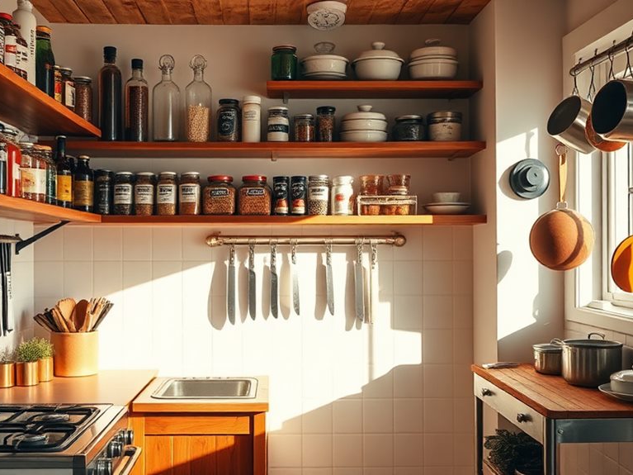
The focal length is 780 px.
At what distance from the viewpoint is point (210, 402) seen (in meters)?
2.71

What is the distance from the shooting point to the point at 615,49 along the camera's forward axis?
2382 mm

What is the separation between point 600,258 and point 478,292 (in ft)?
1.83

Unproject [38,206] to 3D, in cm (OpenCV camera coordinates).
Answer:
(-81, -9, 226)

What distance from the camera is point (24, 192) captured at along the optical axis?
2.28m

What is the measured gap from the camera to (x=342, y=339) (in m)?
3.29

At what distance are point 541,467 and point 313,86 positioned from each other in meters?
1.59

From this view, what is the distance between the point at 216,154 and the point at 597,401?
1727mm

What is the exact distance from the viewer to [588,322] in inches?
106

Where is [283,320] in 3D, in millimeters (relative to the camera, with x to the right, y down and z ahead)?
(-139, 346, 3278)

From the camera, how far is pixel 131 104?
304 centimetres

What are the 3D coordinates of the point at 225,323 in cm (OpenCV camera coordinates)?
(-38, 36, 326)

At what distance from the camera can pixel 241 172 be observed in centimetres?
324

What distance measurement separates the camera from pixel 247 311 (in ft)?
10.7

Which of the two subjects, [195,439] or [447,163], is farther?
[447,163]

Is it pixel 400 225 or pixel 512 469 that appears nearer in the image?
pixel 512 469

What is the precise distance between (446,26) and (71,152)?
5.36 feet

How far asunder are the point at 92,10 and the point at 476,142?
157cm

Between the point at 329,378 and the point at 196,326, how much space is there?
0.60 m

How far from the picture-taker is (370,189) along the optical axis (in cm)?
310
